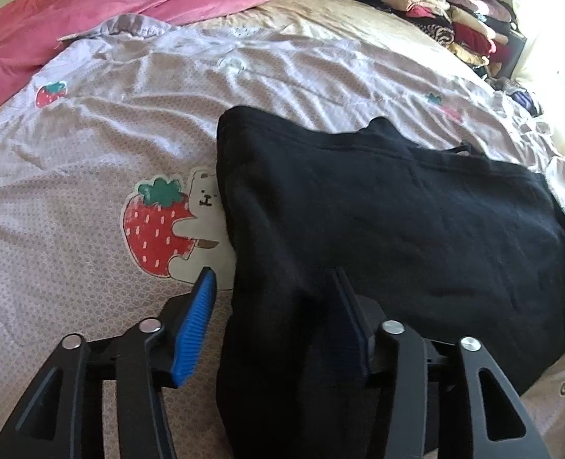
- sensor-to-spot at (496, 297) distance: 13.3 cm
- foreground pick, the spot at (501, 253) vs the spot at (82, 113): The spot at (501, 253)
- black garment pixel: (395, 227)
- pink strawberry-print bedspread pixel: (83, 138)
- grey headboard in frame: No
